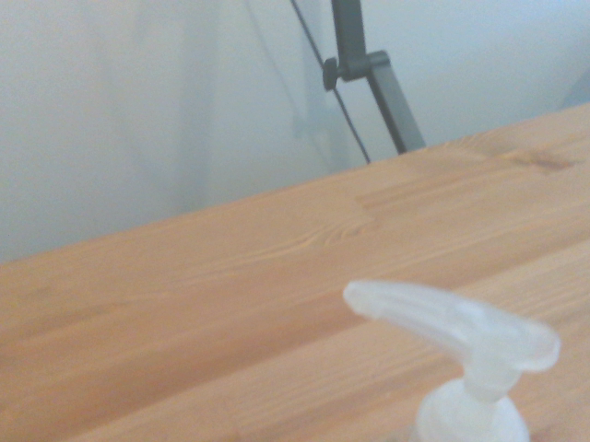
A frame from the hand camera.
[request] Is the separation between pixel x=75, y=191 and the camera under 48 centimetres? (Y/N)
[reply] N
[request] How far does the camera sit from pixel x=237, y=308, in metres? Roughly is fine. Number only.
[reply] 0.37
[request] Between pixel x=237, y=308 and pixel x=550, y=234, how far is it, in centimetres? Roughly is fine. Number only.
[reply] 24
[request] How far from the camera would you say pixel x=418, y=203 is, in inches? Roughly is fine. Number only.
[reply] 18
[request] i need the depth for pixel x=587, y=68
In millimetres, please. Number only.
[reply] 1011
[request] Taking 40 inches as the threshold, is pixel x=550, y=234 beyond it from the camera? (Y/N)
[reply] N
